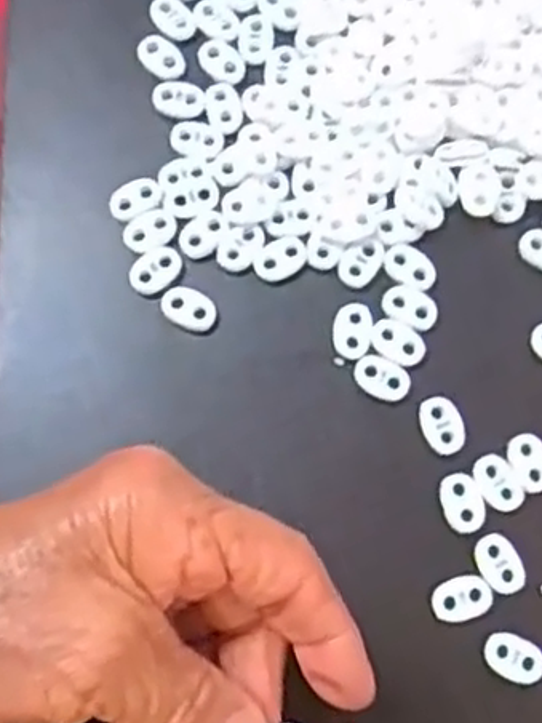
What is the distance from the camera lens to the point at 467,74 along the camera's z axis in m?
0.402

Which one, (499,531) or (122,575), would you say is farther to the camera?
(499,531)

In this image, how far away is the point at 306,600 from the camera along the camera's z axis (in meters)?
0.241

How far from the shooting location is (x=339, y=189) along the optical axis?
400 millimetres

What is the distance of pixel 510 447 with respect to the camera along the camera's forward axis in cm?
38.4

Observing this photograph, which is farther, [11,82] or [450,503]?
[11,82]

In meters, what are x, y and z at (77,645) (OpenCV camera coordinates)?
(-0.041, 0.061, 0.211)

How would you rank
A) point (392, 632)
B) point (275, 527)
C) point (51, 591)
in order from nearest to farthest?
point (51, 591)
point (275, 527)
point (392, 632)

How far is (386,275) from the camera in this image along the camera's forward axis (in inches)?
15.76

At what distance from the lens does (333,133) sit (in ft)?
1.331

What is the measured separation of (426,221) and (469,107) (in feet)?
0.168

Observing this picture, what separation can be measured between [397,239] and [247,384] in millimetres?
86

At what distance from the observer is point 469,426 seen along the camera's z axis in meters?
0.387

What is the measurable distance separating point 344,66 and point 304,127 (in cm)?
3.1

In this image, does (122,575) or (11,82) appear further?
(11,82)

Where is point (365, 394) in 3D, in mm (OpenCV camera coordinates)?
(38, 13, 391)

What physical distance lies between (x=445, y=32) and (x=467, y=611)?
233mm

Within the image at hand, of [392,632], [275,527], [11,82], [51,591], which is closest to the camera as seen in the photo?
[51,591]

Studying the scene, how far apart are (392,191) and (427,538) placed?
14.1cm

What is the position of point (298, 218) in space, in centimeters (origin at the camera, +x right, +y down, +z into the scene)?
(1.1, -5.9, 40.2)

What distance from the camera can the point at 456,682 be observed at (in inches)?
14.41

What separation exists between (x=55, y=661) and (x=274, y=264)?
0.727ft

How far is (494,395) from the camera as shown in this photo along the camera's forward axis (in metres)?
0.390
